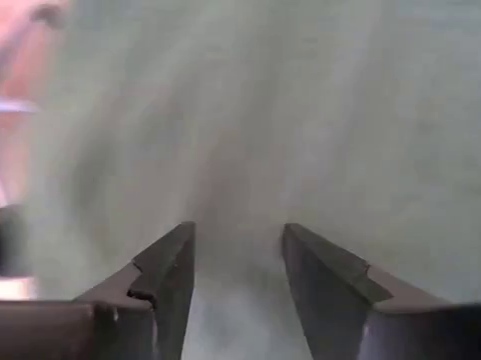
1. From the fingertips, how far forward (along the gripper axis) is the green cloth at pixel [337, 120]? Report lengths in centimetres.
2.1 centimetres in the pointing direction.
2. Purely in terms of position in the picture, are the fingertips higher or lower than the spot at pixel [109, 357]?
In the picture, the fingertips appear higher than the spot at pixel [109, 357].
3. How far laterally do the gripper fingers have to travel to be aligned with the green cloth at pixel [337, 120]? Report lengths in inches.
1.4 inches to the right or so.
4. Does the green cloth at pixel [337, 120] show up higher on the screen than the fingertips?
Yes.
